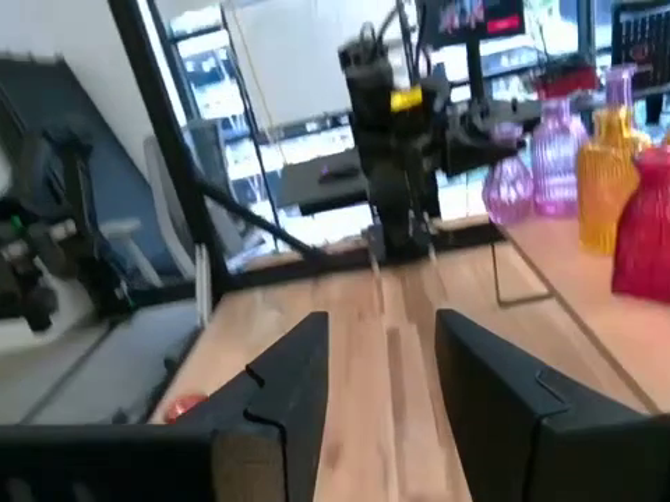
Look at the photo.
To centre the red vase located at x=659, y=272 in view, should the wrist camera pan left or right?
Right.

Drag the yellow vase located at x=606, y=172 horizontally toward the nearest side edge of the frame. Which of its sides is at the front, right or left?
Right.

